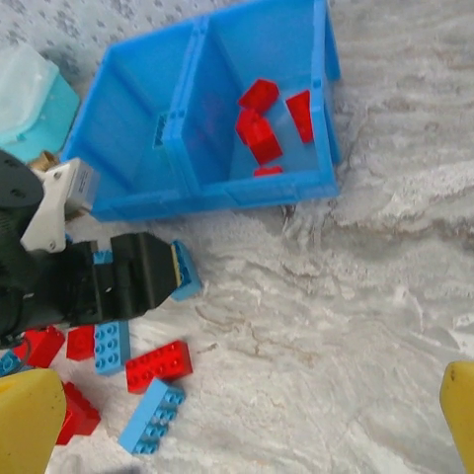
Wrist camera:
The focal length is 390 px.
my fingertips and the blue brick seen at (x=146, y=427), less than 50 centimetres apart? Yes
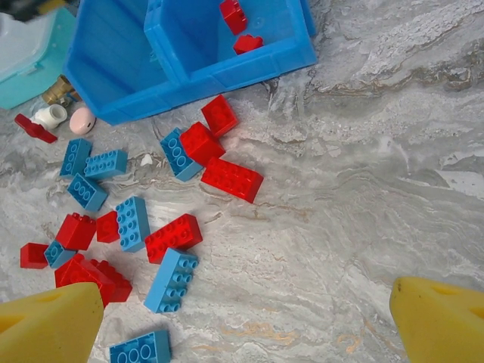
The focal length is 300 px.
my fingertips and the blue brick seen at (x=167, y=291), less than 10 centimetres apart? No
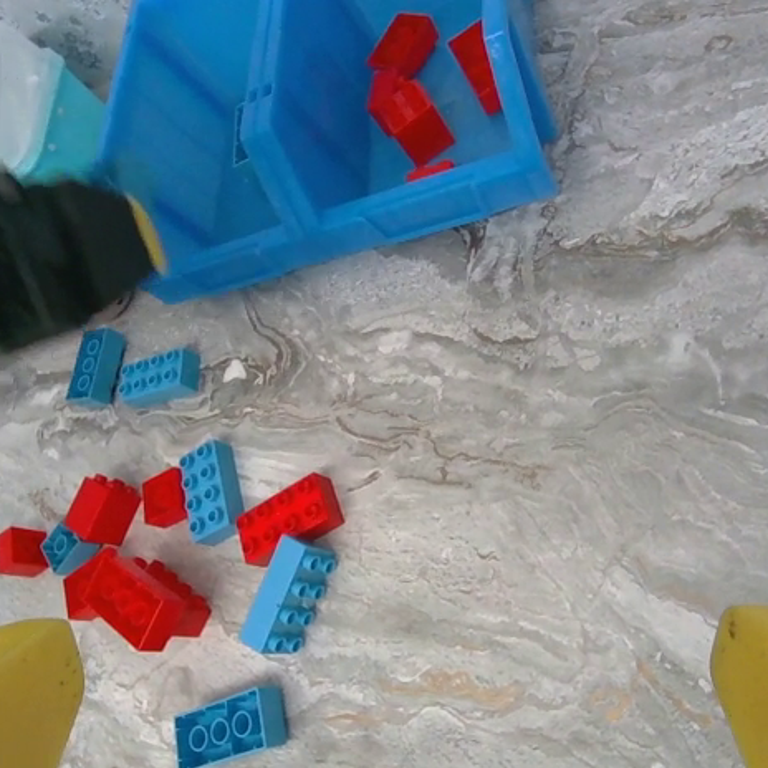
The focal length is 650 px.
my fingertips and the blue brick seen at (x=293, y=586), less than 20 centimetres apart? No
